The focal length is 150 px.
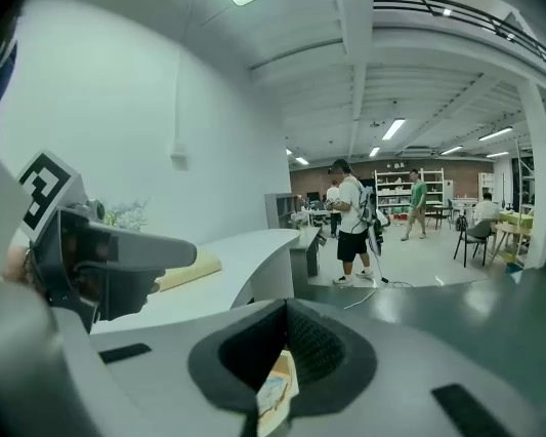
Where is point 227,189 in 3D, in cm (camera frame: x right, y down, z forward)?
(-35.5, -23.0, 119.3)

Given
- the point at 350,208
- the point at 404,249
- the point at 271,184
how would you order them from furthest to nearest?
1. the point at 404,249
2. the point at 271,184
3. the point at 350,208

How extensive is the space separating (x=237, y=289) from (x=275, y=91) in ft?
8.668

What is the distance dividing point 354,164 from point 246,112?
4.501m

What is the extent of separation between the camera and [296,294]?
143.4 centimetres

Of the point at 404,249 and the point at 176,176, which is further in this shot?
the point at 404,249

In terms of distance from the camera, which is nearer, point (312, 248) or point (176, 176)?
point (176, 176)

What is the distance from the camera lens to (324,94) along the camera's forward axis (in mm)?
2046

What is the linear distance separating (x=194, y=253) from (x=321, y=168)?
16.885 ft

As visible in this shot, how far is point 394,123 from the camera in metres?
2.108

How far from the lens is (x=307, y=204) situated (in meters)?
4.633

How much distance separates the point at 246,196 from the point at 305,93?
79.70 inches

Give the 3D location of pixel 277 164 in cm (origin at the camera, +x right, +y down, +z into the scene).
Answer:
(5.1, -74.8, 208.5)

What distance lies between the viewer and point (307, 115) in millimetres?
2705

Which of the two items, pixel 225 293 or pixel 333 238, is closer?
pixel 225 293

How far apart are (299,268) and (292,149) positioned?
3.951m

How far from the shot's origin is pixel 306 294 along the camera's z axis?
140.8cm

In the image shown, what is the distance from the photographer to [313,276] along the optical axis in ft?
7.161

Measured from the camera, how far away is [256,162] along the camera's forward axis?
159.7 centimetres

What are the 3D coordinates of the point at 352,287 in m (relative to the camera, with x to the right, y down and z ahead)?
(0.808, 0.708, 1.365)

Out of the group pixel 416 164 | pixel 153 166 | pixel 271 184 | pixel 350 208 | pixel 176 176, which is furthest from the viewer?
pixel 416 164

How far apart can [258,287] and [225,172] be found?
0.878m

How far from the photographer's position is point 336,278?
78.99 inches
